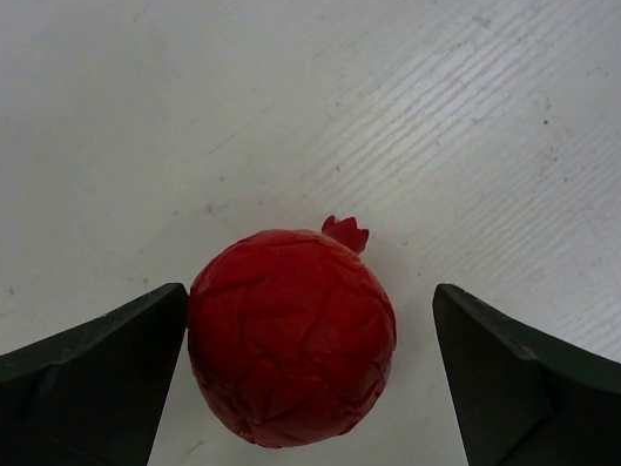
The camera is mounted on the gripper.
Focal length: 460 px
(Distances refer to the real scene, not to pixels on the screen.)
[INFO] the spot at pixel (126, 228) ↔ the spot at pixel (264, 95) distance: 3.1 inches
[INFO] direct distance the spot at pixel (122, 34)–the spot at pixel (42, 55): 1.4 inches
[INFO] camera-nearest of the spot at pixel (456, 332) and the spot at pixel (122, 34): the spot at pixel (456, 332)
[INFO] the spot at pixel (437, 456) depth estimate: 7.2 inches
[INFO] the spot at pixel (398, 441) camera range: 7.2 inches
